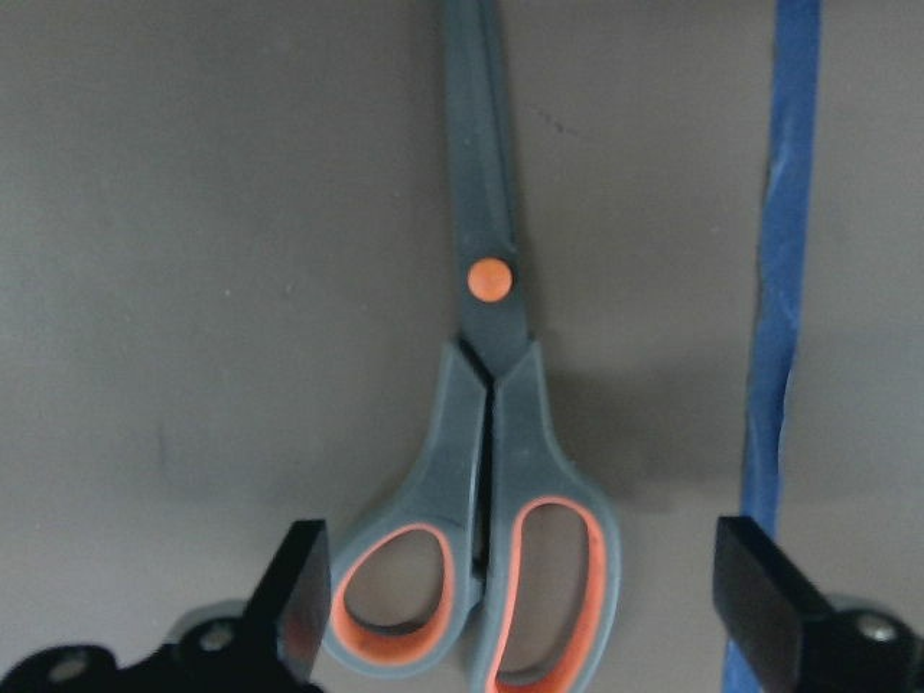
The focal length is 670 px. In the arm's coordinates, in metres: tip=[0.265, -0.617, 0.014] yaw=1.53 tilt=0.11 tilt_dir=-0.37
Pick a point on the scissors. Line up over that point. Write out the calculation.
Scissors: at (493, 422)
Spot straight below the gripper: (516, 573)
Gap right in the image ≈ -0.007 m
Gap up in the image ≈ 0.038 m
Image right, in the arm's axes = (cos(yaw), sin(yaw)) = (cos(1.53), sin(1.53)) = (0.041, 0.999)
Image up, in the arm's axes = (-sin(yaw), cos(yaw)) = (-0.999, 0.041)
Move = gap right × image right + gap up × image up = -0.007 × (0.041, 0.999) + 0.038 × (-0.999, 0.041) = (-0.038, -0.005) m
Goal = tip + move = (0.265, -0.617) + (-0.038, -0.005) = (0.227, -0.622) m
Length of the move = √((-0.038)² + (-0.005)²) = 0.038 m
Lined up before moving (within 0.02 m)? 0.038 ≥ 0.02, so no
